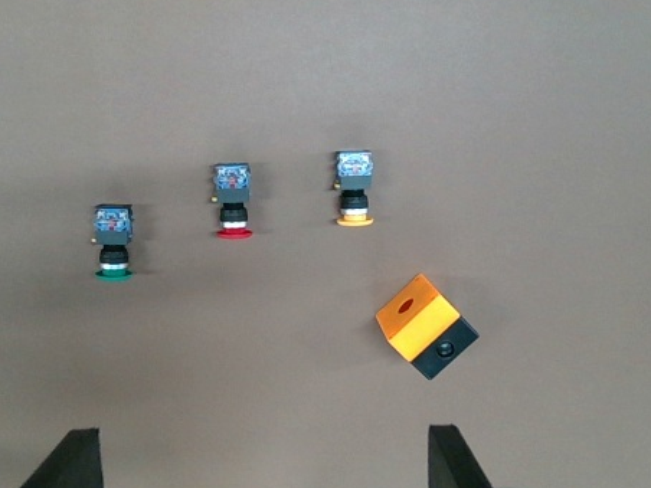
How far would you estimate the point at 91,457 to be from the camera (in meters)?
0.141

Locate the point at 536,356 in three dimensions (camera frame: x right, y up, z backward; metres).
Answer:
(0.251, -0.134, -0.676)

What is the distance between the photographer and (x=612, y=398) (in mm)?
700

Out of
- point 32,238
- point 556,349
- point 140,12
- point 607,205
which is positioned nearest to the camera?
point 140,12

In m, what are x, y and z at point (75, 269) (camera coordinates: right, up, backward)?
(-0.272, -0.028, -0.595)

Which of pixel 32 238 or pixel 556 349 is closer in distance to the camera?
pixel 32 238

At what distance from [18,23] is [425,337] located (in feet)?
1.675

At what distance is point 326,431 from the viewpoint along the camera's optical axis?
675 millimetres

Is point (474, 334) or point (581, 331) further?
point (581, 331)

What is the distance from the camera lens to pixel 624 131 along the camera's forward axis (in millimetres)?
615

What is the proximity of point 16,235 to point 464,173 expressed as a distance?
1.595 ft

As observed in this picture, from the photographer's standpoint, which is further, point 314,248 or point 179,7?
point 314,248

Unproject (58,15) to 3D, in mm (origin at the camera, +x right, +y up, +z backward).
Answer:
(-262, 225, -528)

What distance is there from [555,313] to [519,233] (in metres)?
0.110

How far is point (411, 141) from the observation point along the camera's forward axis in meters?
0.595

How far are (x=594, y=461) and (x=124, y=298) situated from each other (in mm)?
614

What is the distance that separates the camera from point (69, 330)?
0.611 meters

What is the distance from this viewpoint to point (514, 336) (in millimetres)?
666

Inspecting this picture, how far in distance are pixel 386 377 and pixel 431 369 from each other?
0.095m

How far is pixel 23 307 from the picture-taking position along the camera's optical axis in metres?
0.599

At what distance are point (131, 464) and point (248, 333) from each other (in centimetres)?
22.0

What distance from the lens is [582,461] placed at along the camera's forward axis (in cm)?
72.1

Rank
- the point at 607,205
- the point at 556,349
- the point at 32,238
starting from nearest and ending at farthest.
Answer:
the point at 32,238 → the point at 607,205 → the point at 556,349
